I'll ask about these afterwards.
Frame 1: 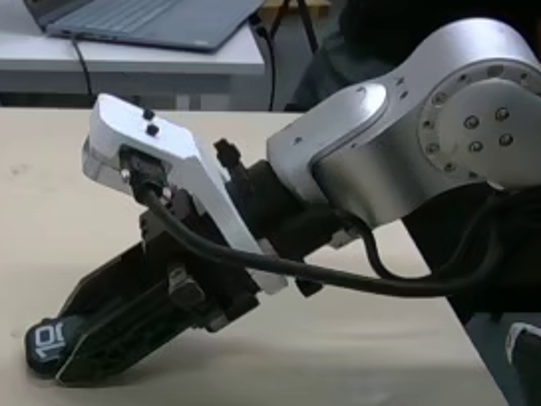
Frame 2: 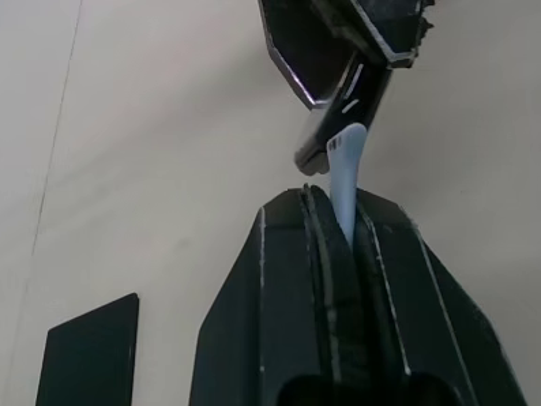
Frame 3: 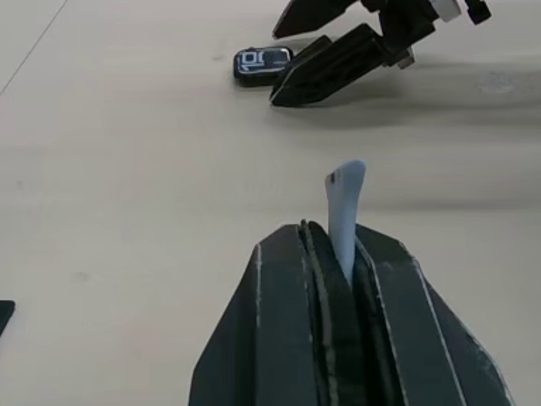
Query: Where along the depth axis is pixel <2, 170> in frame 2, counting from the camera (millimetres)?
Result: about 382 mm
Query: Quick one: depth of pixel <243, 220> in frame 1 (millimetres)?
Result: about 344 mm
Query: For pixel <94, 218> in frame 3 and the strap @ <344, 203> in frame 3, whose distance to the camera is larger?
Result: pixel <94, 218> in frame 3
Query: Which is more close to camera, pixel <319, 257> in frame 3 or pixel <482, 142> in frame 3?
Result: pixel <319, 257> in frame 3
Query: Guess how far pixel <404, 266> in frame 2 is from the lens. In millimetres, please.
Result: about 68 mm
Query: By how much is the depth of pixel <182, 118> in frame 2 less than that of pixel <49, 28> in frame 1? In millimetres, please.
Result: 746 mm
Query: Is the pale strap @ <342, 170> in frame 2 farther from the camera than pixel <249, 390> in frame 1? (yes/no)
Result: no
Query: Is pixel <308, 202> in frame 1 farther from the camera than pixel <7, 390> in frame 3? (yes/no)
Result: yes
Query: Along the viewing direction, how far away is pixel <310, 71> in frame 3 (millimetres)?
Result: about 316 mm
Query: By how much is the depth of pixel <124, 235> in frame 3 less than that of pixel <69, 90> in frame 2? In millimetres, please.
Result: 127 mm
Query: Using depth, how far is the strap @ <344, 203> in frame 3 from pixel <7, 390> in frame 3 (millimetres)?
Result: about 193 mm
